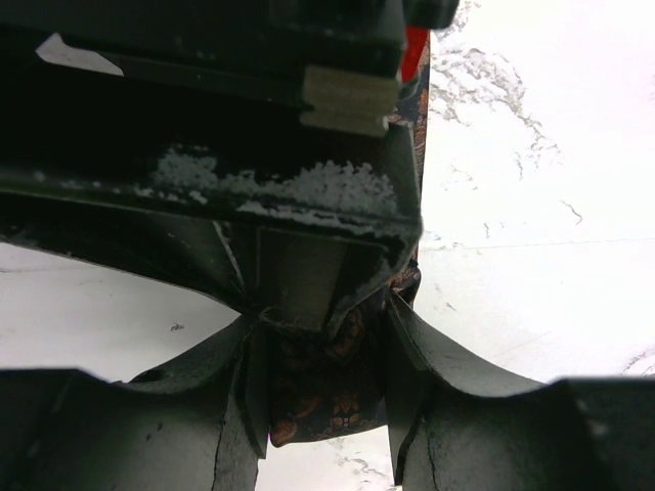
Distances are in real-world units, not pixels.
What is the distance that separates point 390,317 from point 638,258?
0.13 meters

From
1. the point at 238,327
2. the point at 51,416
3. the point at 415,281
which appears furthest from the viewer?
the point at 415,281

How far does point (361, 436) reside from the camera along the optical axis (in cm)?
18.9

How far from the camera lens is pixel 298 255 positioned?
0.07 metres

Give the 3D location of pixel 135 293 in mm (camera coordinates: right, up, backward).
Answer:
(-74, -17, -150)

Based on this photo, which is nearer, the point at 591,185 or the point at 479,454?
the point at 479,454

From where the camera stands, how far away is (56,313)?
0.15 m

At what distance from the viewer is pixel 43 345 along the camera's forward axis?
15.4cm

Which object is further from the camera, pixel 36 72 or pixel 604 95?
pixel 604 95

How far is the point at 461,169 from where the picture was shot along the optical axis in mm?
147

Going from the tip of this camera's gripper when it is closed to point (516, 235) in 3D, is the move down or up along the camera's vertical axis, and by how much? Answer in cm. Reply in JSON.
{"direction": "up", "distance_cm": 2.3}

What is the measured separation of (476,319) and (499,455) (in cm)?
13.2

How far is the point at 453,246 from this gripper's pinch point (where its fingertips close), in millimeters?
53

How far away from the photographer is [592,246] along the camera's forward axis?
0.541 ft

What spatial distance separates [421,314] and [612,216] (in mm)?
87

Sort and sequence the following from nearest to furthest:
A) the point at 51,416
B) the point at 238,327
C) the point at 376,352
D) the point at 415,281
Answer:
the point at 51,416, the point at 238,327, the point at 376,352, the point at 415,281

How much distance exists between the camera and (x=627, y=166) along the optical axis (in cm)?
15.3

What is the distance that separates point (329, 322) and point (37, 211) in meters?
0.06

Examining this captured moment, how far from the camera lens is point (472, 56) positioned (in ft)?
0.43

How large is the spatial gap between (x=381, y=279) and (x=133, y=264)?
0.05 meters

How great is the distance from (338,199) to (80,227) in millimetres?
51

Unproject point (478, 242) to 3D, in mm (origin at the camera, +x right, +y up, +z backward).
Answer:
(57, 2, -159)

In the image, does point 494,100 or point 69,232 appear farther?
point 494,100

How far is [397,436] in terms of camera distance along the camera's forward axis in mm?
99

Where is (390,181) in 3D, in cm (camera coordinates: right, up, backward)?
(0.7, 0.8, -5.0)

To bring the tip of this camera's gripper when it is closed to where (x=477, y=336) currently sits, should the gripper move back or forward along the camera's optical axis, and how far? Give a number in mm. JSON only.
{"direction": "forward", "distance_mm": 26}

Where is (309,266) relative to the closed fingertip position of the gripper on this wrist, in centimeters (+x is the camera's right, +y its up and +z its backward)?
(-0.3, 1.5, 7.6)
